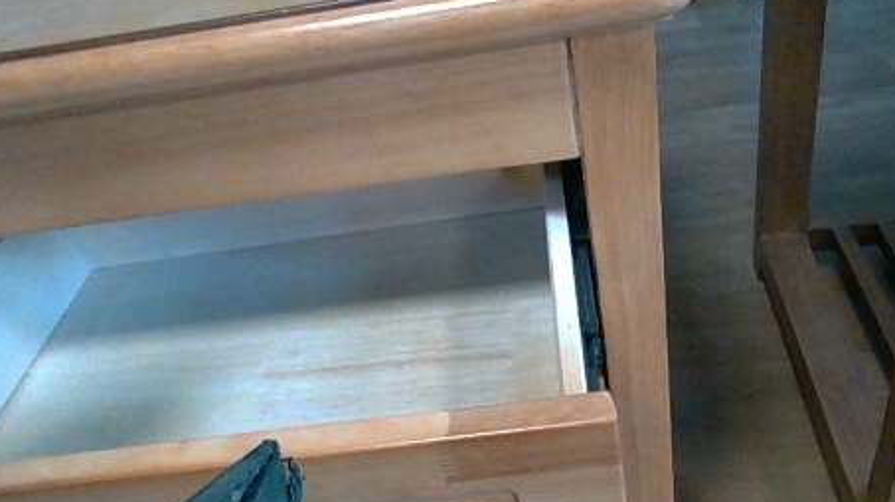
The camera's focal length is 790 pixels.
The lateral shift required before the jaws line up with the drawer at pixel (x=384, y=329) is 9.5cm to the left.
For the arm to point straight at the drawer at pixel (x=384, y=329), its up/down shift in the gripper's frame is 18.8cm down.
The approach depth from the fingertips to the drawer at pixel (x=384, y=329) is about 31.6cm.
